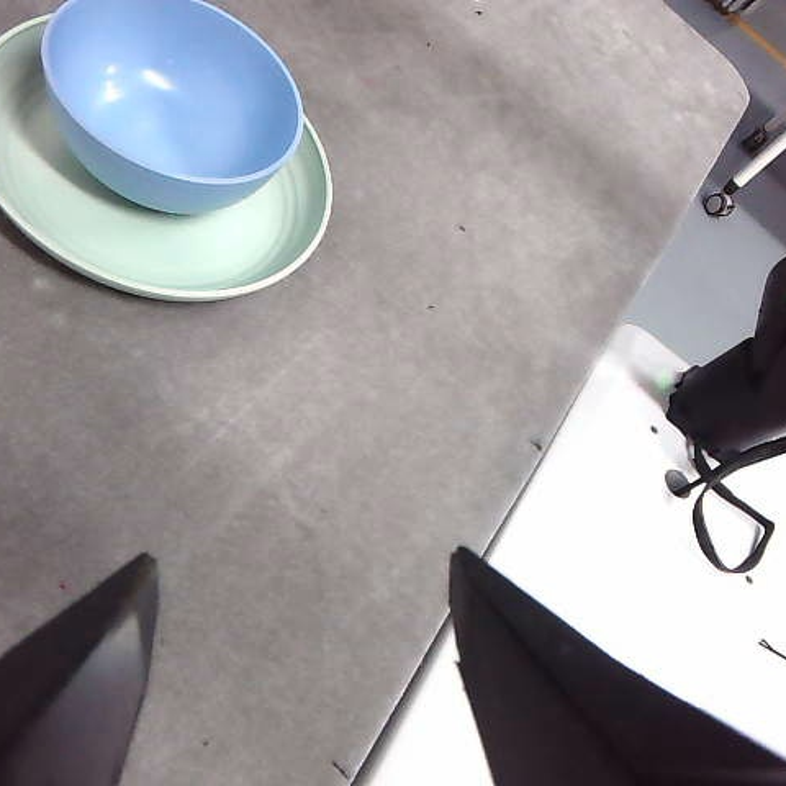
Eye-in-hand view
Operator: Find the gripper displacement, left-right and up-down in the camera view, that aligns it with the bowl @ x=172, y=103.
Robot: Left: 82 mm, then up: 77 mm
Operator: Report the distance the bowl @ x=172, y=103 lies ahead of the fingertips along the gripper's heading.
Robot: Roughly 375 mm
